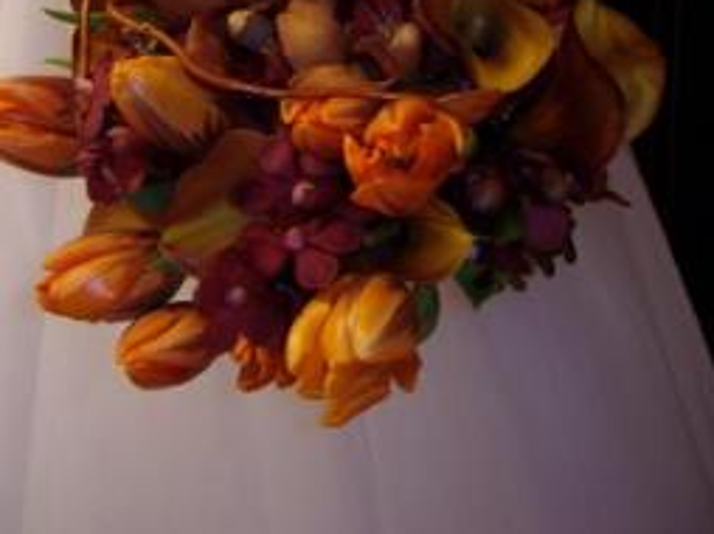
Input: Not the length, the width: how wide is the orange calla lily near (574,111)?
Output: approx. 4.3 centimetres
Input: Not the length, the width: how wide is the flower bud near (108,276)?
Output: approx. 3.6 centimetres
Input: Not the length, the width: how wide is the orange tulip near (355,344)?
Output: approx. 5.1 centimetres
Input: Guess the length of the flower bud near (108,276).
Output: approx. 5.6 centimetres
